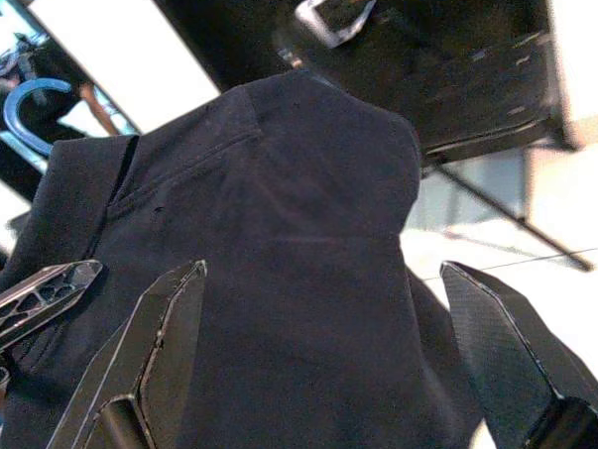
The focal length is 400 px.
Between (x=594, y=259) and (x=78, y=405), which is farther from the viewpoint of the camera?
(x=594, y=259)

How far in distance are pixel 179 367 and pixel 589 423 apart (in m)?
0.075

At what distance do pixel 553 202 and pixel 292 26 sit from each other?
70.7cm

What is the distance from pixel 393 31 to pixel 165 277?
0.971 metres

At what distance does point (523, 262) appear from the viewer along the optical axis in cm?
88.2

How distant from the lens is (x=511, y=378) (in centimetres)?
8.0

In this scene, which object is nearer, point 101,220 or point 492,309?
point 492,309

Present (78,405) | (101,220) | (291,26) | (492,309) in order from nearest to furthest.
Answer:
(78,405)
(492,309)
(101,220)
(291,26)

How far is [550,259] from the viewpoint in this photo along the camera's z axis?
85.8 cm

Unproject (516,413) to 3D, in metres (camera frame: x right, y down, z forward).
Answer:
(0.042, 0.036, 0.078)

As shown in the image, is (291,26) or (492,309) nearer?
(492,309)

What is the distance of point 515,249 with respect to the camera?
0.907m

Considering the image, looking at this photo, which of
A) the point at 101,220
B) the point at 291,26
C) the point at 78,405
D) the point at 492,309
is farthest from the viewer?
the point at 291,26

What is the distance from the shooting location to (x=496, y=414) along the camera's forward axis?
84 mm

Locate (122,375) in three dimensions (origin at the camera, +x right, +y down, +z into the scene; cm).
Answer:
(-3.1, 2.6, 7.0)

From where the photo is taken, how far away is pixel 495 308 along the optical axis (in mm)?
86

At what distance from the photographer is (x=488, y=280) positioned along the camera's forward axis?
9.5 cm

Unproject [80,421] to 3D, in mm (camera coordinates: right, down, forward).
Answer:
(-35, 32, 64)

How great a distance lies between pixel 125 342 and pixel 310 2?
0.852 metres

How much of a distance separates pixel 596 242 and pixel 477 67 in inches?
17.43

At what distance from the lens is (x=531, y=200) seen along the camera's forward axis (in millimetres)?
960

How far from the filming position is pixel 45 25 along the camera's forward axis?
113.8 cm

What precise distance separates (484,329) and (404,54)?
3.209 ft
